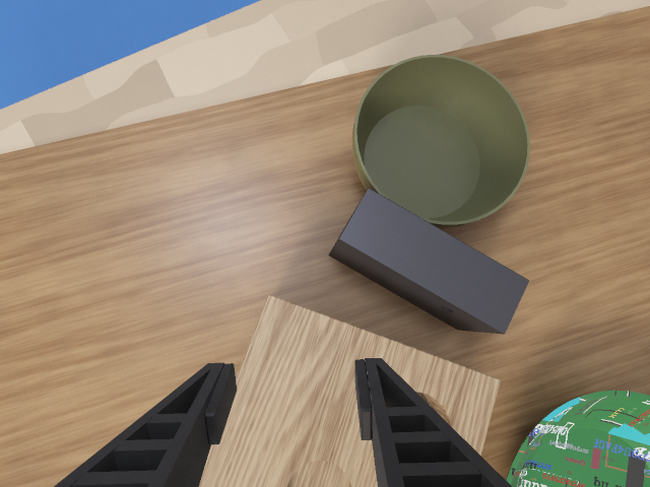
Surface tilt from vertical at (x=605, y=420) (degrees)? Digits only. 45
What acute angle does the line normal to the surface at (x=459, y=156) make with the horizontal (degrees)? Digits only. 90
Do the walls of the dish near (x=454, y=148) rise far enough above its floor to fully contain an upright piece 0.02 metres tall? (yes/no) Yes.
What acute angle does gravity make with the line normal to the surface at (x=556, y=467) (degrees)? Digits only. 0
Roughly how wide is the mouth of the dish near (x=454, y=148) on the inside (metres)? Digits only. 0.11
